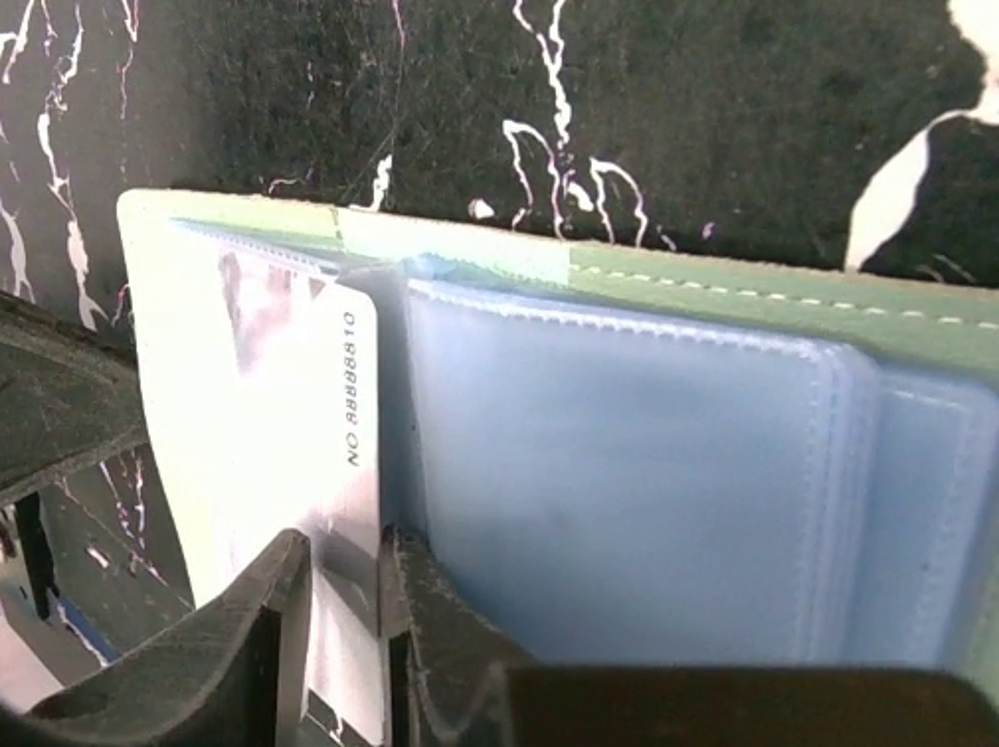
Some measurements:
Question: Which way is the whitish pocketed card from the gripper, left or right? Tell me briefly.
Answer: For the whitish pocketed card, it's left.

Question: To center the gripper on the card holder at (x=649, y=443), go left or right? Tell me briefly.
Answer: Confirmed: right.

Question: How far ahead along the tool axis is the whitish pocketed card from the TCP? Tell me briefly.
Answer: 2.4 cm from the fingertips.

Question: What's the z-distance of the card holder at (x=649, y=443) from the camera? Tell me briefly.
Answer: Close to 9.7 cm.

